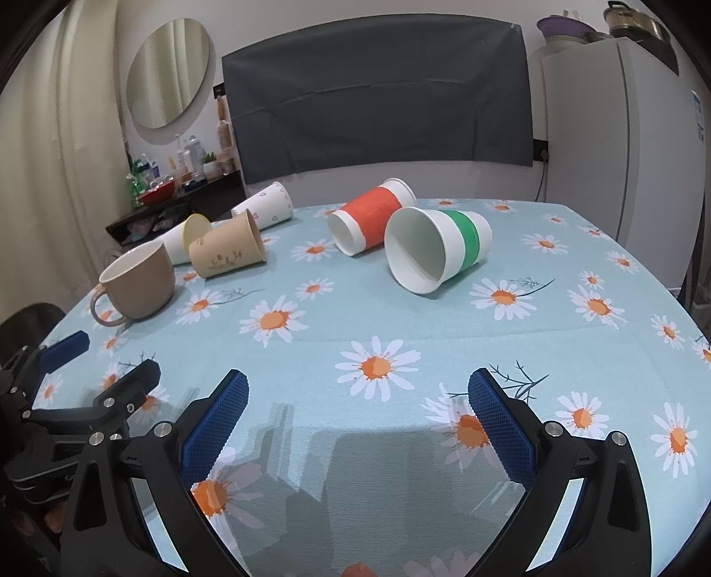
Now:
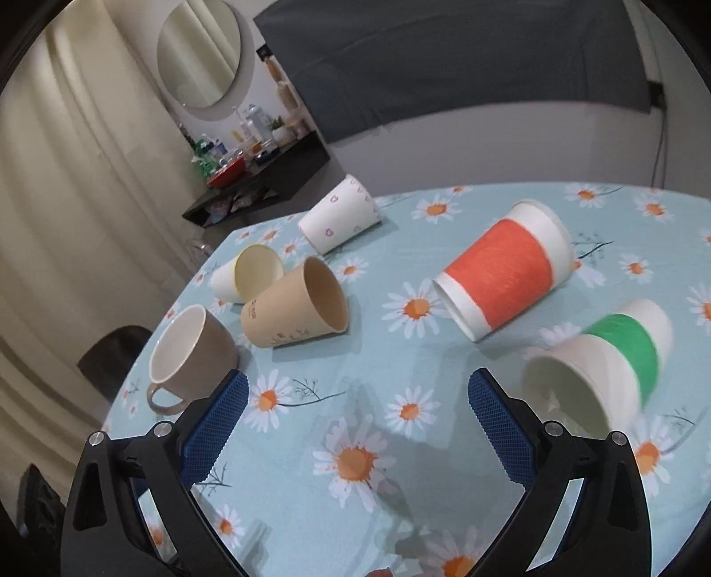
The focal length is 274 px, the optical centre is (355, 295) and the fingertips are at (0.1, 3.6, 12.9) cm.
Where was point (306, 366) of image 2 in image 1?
[233, 283]
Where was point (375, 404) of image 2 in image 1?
[288, 290]
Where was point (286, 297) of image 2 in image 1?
[231, 229]
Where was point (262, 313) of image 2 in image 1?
[209, 241]
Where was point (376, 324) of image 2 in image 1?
[286, 259]
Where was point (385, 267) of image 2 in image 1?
[293, 237]
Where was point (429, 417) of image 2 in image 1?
[328, 289]
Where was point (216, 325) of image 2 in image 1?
[166, 254]
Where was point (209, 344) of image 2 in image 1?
[157, 266]
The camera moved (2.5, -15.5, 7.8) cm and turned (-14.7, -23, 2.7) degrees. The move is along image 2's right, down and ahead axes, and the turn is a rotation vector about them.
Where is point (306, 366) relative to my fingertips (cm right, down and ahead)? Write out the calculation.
Same point in image 1: (233, 283)
Lens distortion: small
Without the rotation = (233, 283) rotated by (14.7, 23, -2.7) degrees = (346, 217)
Parallax in y = 217 - 366 = -149 px
Pixels from centre = 217 - 295 = -78 px
Depth = (focal length * move down - pixels from centre * move ahead) / parallax = (274 * (-15.5) - (-78) * 7.8) / (-149) = (-4247 - (-608.4)) / (-149) = -3638.6 / (-149) = 24.4 cm
Right of the camera ≈ -4.5 cm
Down from the camera ≈ 6.6 cm
From the fingertips = (right, down, depth) - fingertips = (-4.5, 6.6, 24.4) - (0.1, 3.6, 12.9) = (-4.6, 3.0, 11.5) cm
Between the fingers? no
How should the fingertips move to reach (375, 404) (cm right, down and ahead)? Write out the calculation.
Same point in image 1: (288, 290)
Lens distortion: small
Without the rotation = (288, 290) rotated by (14.7, 23, -2.7) degrees = (398, 218)
Parallax in y = 218 - 404 = -186 px
Pixels from centre = 218 - 295 = -77 px
Depth = (focal length * move down - pixels from centre * move ahead) / parallax = (274 * (-15.5) - (-77) * 7.8) / (-186) = (-4247 - (-600.6)) / (-186) = -3646.4 / (-186) = 19.6 cm
Right of the camera ≈ 1.6 cm
Down from the camera ≈ 8.2 cm
From the fingertips = (right, down, depth) - fingertips = (1.6, 8.2, 19.6) - (0.1, 3.6, 12.9) = (1.5, 4.6, 6.7) cm
Between the fingers? no
